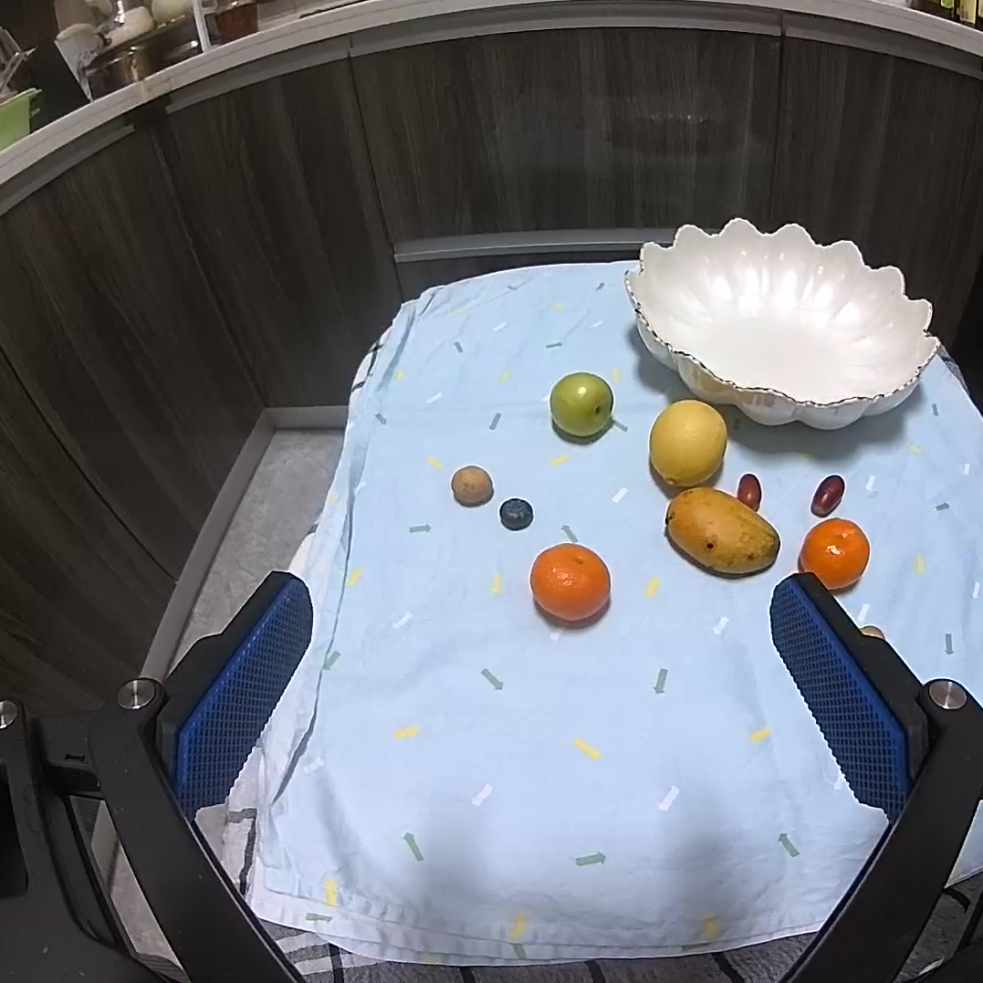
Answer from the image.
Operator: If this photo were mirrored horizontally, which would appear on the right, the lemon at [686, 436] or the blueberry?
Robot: the blueberry
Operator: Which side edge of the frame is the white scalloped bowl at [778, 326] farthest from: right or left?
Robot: left
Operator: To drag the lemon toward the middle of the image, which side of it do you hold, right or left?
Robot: left
